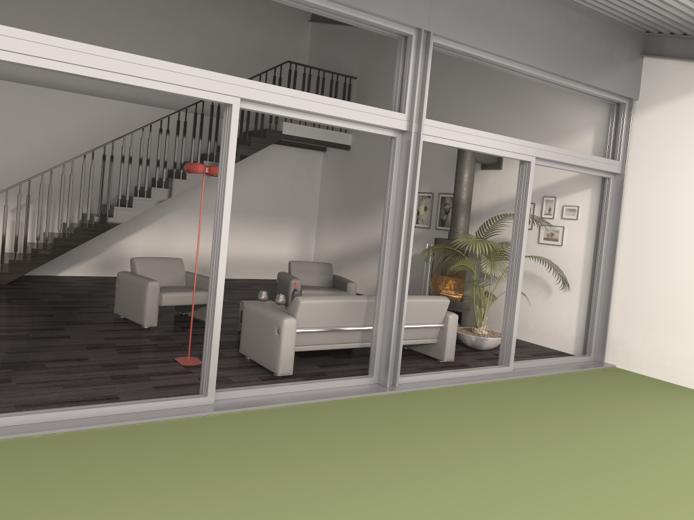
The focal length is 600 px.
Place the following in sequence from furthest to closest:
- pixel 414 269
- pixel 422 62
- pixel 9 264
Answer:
pixel 414 269, pixel 9 264, pixel 422 62

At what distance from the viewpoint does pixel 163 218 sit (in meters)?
10.8

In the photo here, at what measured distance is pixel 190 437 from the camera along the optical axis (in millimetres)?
3732

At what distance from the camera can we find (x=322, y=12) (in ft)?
15.4

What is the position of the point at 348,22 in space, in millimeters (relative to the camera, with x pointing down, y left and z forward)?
(-1738, -8, 4871)

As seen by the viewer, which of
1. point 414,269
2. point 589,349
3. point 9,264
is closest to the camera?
point 589,349

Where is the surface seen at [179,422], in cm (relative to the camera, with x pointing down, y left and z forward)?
(123, 111, 397)

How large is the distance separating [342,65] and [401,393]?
8.48 metres

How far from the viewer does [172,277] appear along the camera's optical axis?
7.37 m

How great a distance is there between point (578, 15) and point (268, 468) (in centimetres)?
530

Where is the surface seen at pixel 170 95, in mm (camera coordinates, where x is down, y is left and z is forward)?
(-2744, 3417, 11623)

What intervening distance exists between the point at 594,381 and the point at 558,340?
1.45 m

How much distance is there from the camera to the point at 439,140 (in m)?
5.31

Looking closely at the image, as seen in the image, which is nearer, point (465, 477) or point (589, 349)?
point (465, 477)

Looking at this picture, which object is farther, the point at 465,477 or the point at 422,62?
the point at 422,62

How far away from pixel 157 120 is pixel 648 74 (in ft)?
23.0

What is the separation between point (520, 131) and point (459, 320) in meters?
2.77

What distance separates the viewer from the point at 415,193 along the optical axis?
5.14m

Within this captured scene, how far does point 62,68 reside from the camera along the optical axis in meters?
3.59

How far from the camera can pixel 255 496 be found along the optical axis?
3060 mm

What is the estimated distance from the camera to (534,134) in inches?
317

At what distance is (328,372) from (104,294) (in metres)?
4.41

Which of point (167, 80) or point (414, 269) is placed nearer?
point (167, 80)
